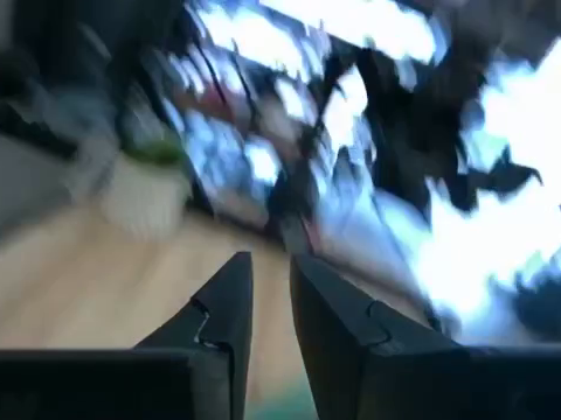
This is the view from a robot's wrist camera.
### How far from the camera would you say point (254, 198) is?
82.6 cm

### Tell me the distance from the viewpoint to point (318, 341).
8.5 cm

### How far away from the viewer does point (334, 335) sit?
7.6 cm

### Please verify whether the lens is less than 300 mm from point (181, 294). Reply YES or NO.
NO

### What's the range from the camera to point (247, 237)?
75.6 cm

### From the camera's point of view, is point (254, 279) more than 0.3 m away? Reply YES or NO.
YES

